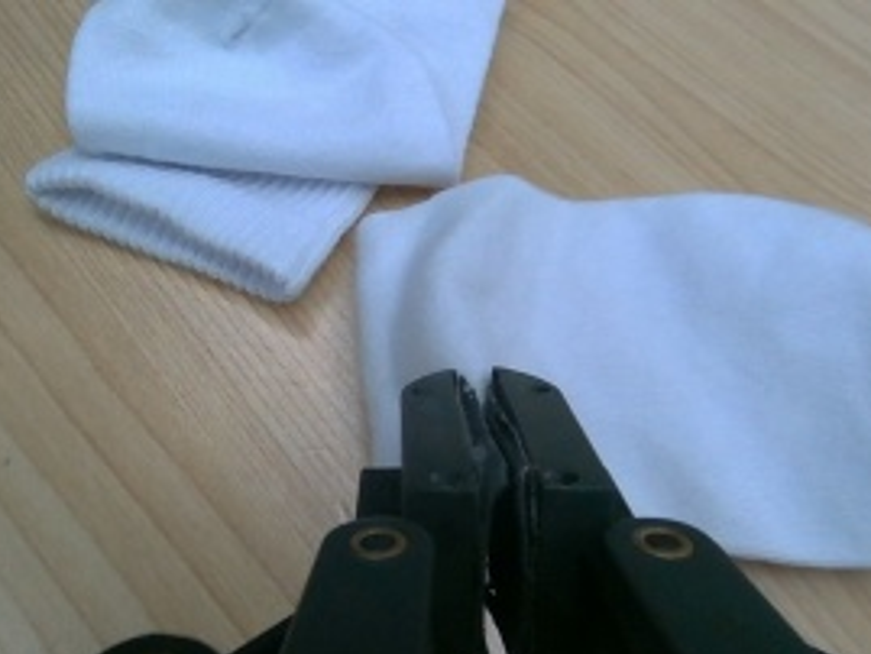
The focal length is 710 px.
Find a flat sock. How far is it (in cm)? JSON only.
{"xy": [736, 370], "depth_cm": 13.0}
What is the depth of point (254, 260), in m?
0.150
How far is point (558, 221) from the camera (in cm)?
14.8
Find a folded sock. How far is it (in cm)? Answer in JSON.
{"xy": [283, 98], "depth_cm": 16.2}
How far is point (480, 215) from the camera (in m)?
0.145
